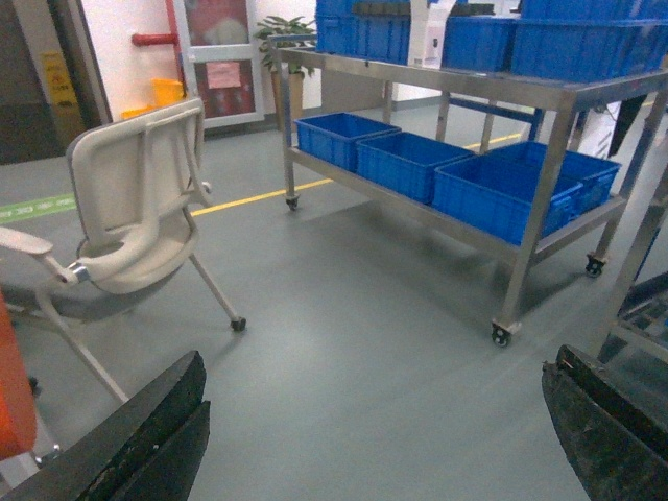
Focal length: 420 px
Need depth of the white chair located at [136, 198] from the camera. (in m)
0.979 meters
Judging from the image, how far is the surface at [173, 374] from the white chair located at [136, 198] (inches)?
39.9 inches
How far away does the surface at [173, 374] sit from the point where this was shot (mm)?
87 millimeters
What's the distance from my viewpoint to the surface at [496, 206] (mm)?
1430 millimeters
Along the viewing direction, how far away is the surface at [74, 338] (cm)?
105.8 centimeters
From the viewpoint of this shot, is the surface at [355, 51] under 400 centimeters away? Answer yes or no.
Yes
